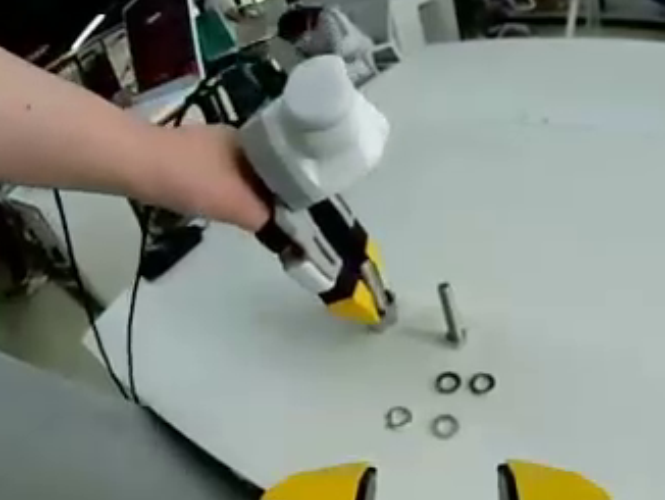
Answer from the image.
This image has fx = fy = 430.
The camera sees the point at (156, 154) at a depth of 24.9 cm.
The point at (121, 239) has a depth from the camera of 219.3 cm.
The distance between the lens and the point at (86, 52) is 430.0 cm.
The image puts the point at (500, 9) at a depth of 366.5 cm.
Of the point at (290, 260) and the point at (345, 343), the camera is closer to the point at (290, 260).
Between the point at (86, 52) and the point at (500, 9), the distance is 476.1 cm.
